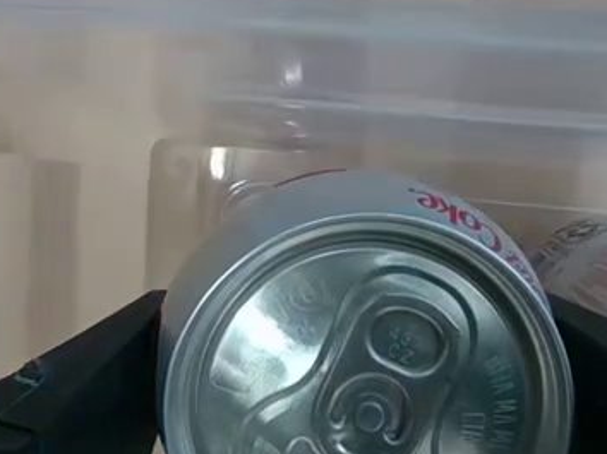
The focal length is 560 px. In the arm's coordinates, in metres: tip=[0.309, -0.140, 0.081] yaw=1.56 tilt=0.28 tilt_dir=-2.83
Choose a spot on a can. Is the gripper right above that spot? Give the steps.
Can: at (364, 384)
Where the gripper would land: (353, 320)
Gap right in the picture ≈ 0.001 m
Gap up in the picture ≈ -0.002 m
Picture right, in the arm's axes = (cos(yaw), sin(yaw)) = (cos(1.56), sin(1.56)) = (0.011, 1.000)
Picture up, in the arm's axes = (-sin(yaw), cos(yaw)) = (-1.000, 0.011)
Move = gap right × picture right + gap up × picture up = 0.001 × (0.011, 1.000) + (-0.002) × (-1.000, 0.011) = (0.002, 0.001) m
Target = tip + move = (0.309, -0.140) + (0.002, 0.001) = (0.311, -0.139) m
Length of the move = √(0.002² + 0.001²) = 0.002 m
Lined up (within 0.02 m)? 0.002 < 0.02, so yes
